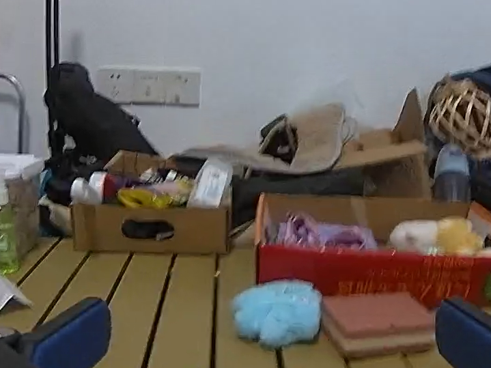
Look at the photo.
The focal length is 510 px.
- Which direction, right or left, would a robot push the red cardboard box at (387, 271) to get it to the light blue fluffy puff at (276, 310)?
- Left.
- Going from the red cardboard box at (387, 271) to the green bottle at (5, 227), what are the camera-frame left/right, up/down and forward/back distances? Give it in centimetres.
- Left 44.6 cm, up 3.9 cm, forward 3.1 cm.
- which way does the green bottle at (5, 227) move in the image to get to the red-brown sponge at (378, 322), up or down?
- Down.
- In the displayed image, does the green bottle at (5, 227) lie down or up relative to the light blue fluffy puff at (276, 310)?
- Up.
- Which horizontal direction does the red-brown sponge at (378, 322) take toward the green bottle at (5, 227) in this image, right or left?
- Left.
